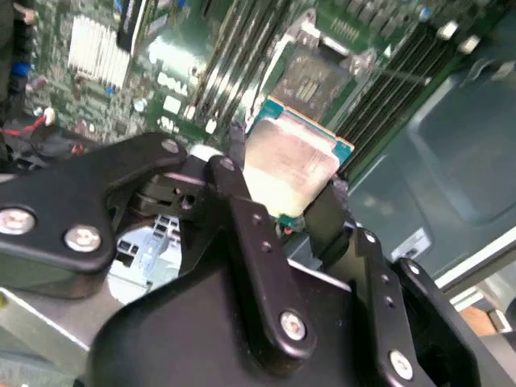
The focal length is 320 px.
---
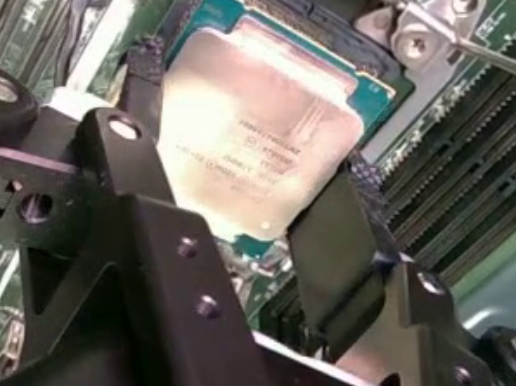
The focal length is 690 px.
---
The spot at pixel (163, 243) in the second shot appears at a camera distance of 0.08 m.
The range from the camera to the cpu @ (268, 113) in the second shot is 0.14 m.
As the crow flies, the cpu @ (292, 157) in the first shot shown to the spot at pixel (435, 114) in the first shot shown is 0.18 m.
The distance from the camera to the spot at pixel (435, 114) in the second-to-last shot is 0.25 m.
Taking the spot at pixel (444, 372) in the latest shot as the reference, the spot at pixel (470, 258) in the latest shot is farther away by 0.10 m.
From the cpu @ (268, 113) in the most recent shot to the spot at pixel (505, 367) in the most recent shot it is 0.06 m.
